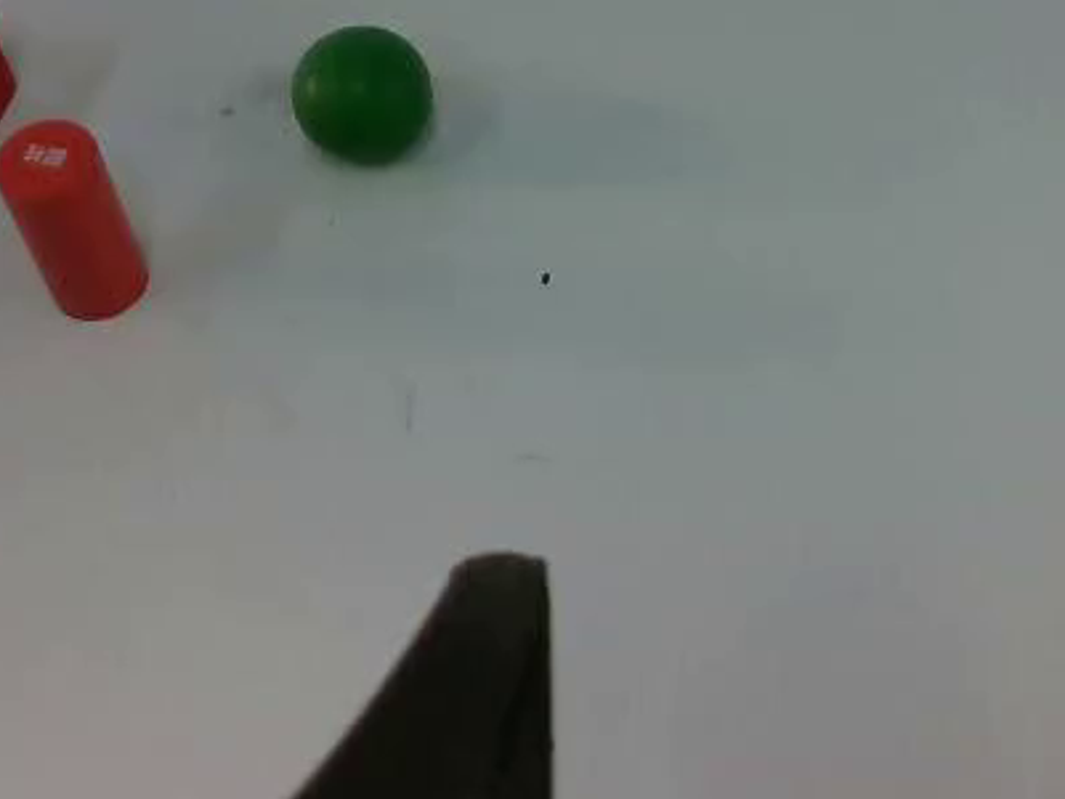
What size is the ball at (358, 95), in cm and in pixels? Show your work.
Actual span: about 4.4 cm
Edges: (290, 95), (431, 95)
Apparent span = 431 - 290 = 141 px
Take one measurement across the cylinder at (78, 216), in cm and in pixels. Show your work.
Actual span: about 2.8 cm
Edges: (28, 241), (118, 197)
Apparent span = sqrt((118 - 28)^2 + (241 - 197)^2) = 100 px
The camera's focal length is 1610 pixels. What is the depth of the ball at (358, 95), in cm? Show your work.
Distance = focal length * actual span / apparent span = 1610 * 4.4 / 141 = 50.2 cm
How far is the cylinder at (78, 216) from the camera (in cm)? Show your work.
Distance = focal length * actual span / apparent span = 1610 * 2.8 / 100 = 45.1 cm
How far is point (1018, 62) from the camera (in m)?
0.556
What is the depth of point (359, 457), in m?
0.462
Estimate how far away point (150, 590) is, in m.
0.437
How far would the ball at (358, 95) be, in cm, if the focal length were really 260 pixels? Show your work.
Distance = focal length * actual span / apparent span = 260 * 4.4 / 141 = 8.1 cm
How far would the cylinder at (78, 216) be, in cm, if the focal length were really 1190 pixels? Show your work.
Distance = focal length * actual span / apparent span = 1190 * 2.8 / 100 = 33.3 cm
